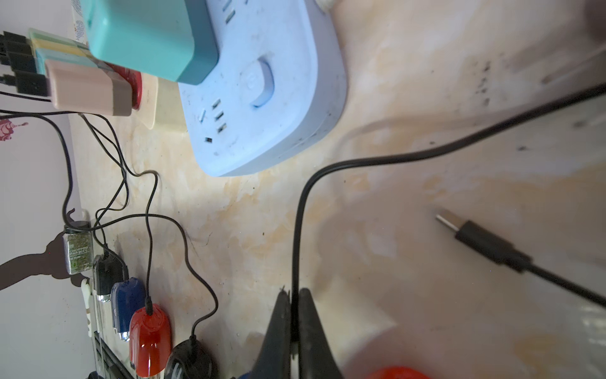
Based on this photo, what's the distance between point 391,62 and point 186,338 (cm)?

about 29.7 cm

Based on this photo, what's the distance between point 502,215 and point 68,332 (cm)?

about 90.8 cm

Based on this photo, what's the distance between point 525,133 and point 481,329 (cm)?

about 6.6 cm

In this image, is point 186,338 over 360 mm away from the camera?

nope

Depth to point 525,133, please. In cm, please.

about 6.7 cm

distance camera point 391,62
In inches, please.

about 3.5 in

